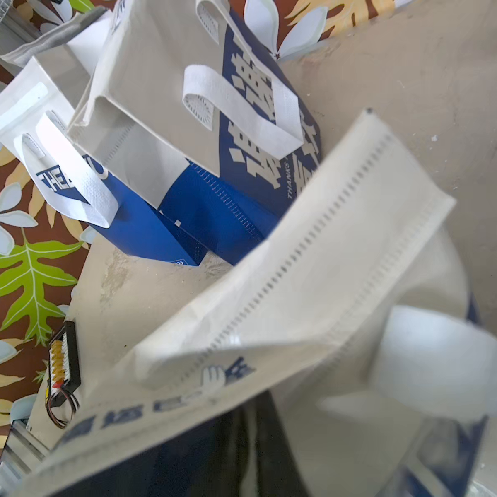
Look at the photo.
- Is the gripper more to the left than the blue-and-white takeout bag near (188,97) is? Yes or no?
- No.
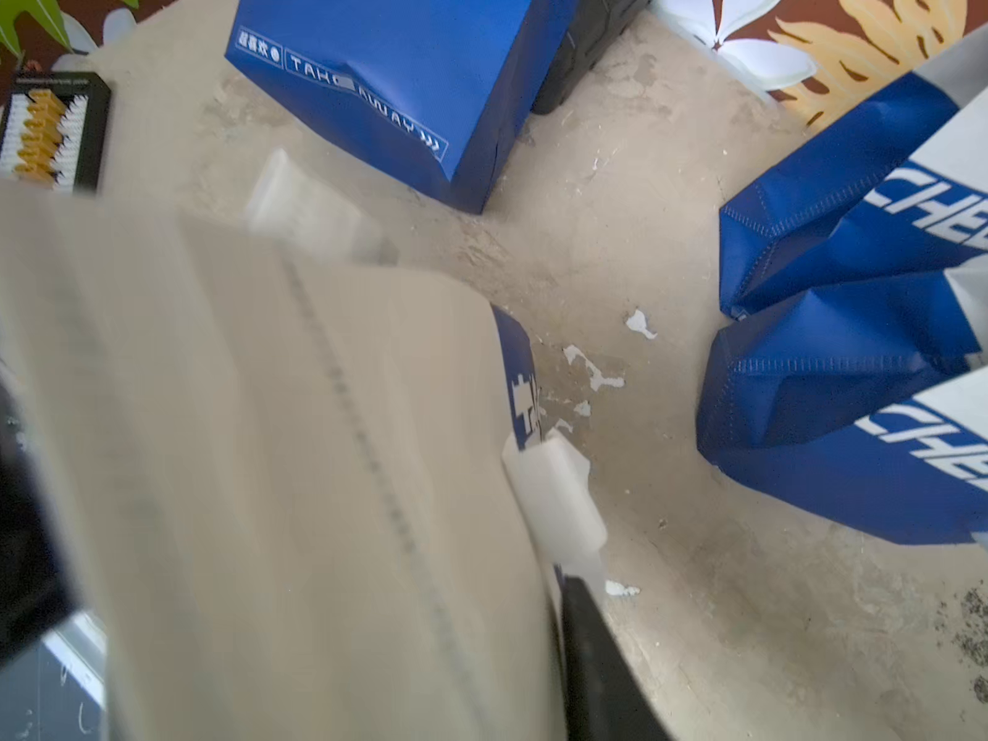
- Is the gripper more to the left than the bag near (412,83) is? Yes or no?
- No.
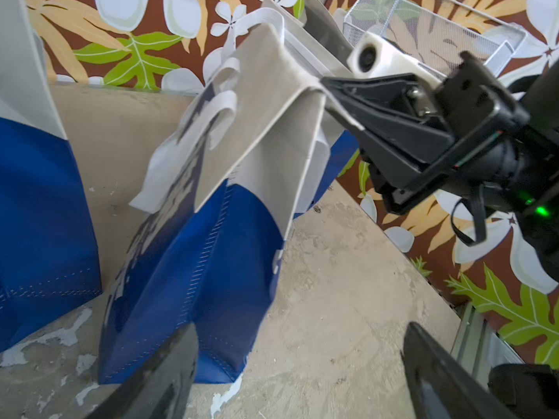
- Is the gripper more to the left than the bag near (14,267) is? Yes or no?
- No.
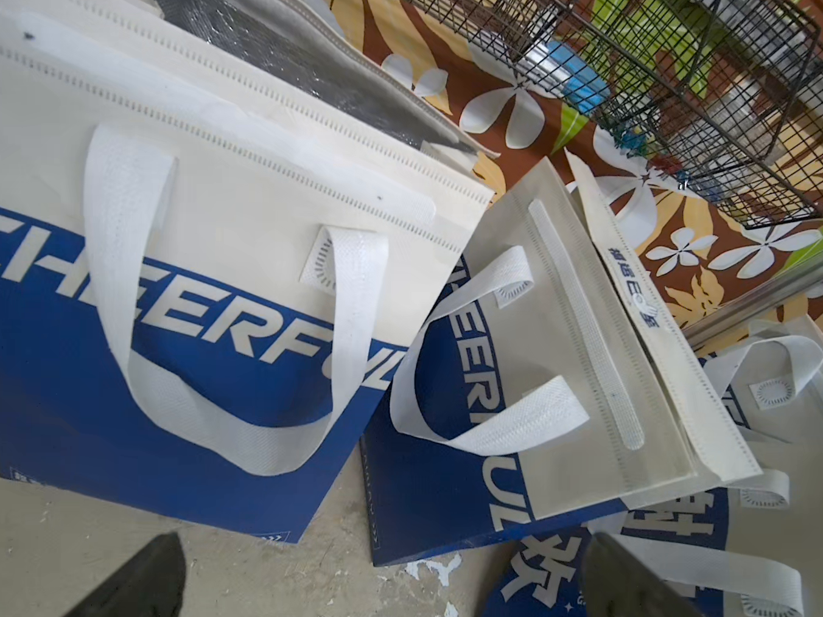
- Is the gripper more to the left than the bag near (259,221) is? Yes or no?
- No.
